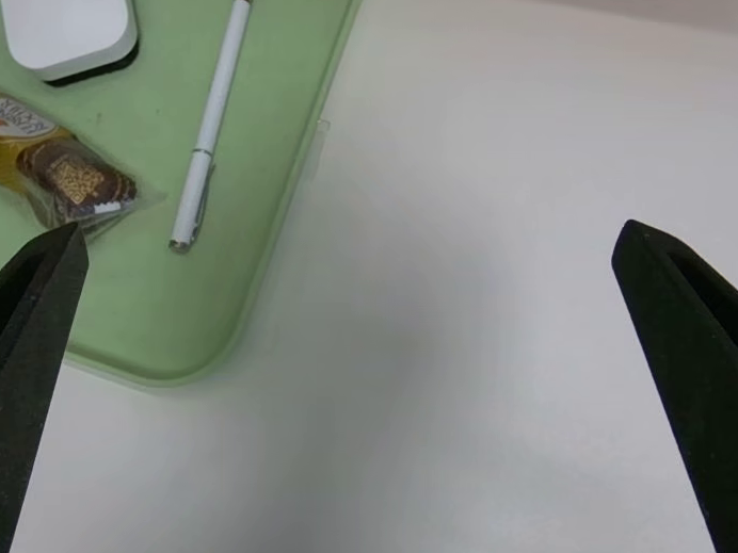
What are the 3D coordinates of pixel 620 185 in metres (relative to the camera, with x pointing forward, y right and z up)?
(0.305, 0.104, 0.038)

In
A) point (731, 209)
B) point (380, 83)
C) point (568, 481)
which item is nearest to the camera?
point (568, 481)

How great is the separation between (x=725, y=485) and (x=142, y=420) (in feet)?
0.799

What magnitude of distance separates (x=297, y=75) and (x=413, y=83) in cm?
5.4

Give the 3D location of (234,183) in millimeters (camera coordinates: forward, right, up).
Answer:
(311, -62, 42)

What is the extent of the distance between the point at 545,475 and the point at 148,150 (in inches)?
8.77

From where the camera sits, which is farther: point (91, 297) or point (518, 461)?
point (91, 297)

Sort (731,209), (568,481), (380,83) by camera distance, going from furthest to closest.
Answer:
(380,83), (731,209), (568,481)

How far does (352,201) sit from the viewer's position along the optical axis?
308 millimetres

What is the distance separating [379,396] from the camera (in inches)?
11.15

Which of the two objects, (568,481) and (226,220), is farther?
(226,220)

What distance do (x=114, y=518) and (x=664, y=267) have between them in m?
0.245

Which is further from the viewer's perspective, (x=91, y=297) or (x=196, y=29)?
(x=196, y=29)

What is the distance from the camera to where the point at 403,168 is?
0.311 metres

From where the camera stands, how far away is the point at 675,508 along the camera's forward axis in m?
0.268

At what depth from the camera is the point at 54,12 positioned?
1.021 ft

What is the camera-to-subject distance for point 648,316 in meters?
0.108

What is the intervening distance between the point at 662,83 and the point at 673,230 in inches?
2.69

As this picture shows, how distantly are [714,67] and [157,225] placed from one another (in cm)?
25.5

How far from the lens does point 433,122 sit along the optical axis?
31.7 cm

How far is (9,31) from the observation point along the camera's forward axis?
0.311m

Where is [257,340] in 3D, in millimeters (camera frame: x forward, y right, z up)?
(292, -48, -27)

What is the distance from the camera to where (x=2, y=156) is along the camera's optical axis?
282mm
